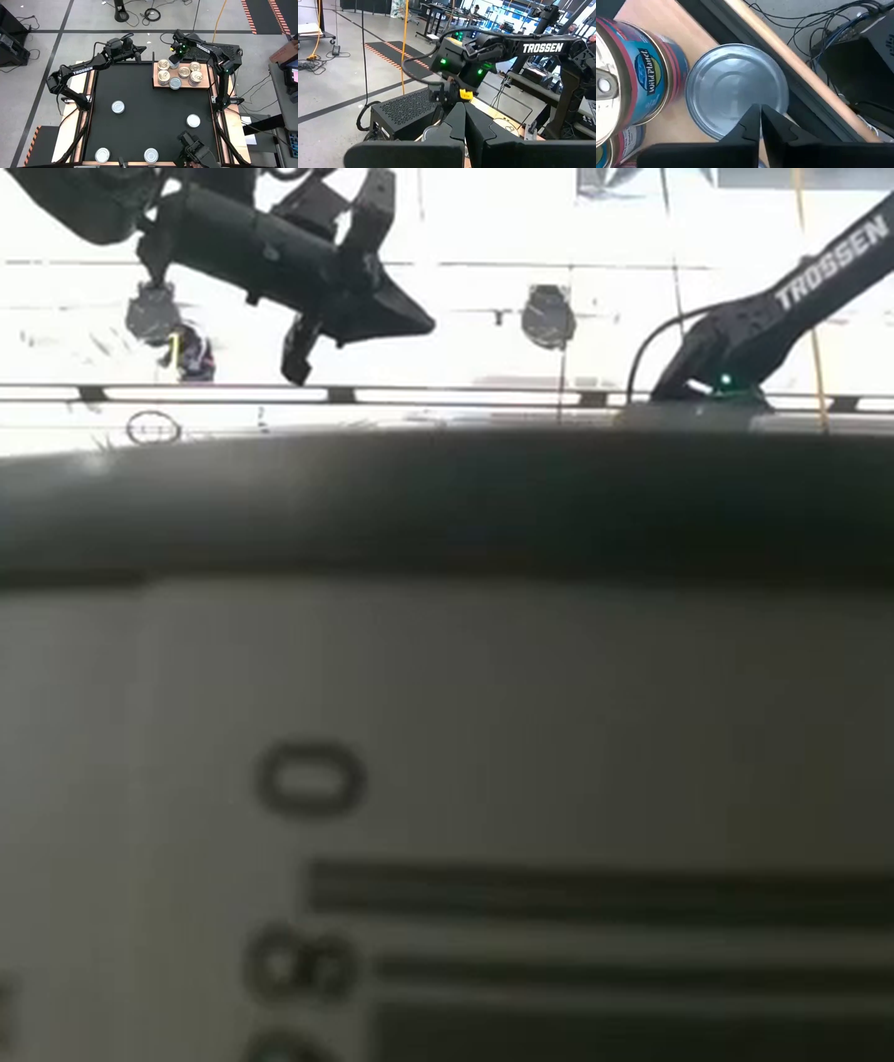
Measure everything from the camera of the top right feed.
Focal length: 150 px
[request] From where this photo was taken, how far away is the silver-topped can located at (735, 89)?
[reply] 0.121 meters
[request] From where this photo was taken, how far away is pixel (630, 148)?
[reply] 0.161 meters
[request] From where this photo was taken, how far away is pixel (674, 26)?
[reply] 0.153 meters
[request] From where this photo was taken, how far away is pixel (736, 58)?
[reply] 0.118 meters
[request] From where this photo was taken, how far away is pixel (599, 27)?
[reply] 0.078 meters
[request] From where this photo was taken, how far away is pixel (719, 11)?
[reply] 0.166 meters
